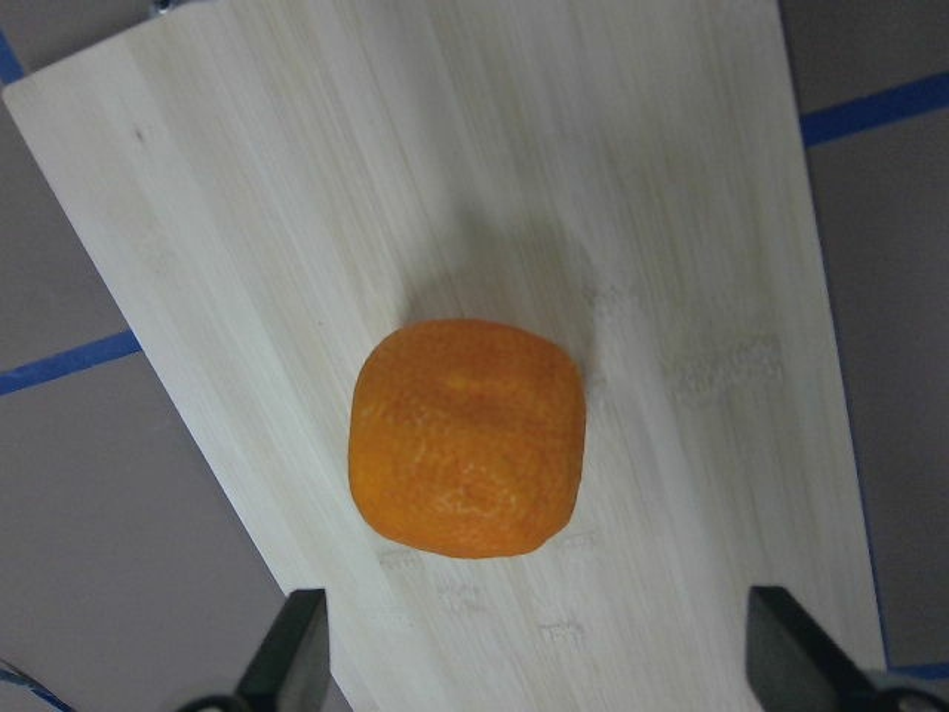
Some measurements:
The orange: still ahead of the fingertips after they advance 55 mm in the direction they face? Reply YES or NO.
NO.
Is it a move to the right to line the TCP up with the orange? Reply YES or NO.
NO.
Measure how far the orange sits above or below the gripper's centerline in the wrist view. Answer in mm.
Up by 41 mm.
